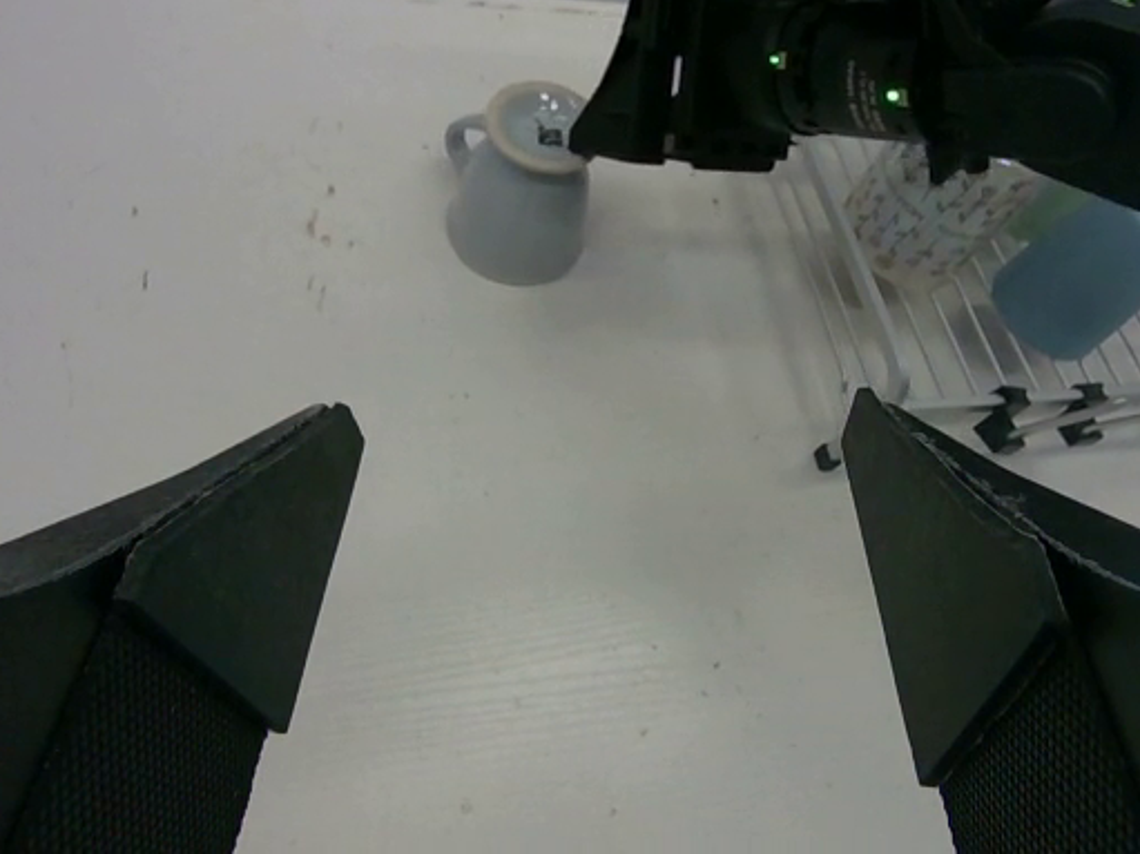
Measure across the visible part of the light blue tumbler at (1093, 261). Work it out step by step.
Actual size ~ 6.8 cm
Endpoints: (1060, 221), (1134, 311)
Apparent size = sqrt((1134 - 1060)**2 + (311 - 221)**2) = 117 px
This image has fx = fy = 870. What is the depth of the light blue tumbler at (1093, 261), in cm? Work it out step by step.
Depth = focal length * actual size / apparent size = 870 * 6.8 / 117 = 50.6 cm
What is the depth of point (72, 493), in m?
0.398
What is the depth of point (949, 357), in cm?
59.0
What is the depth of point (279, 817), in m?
0.353
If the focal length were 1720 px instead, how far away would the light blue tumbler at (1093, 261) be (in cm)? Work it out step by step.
Depth = focal length * actual size / apparent size = 1720 * 6.8 / 117 = 100.0 cm
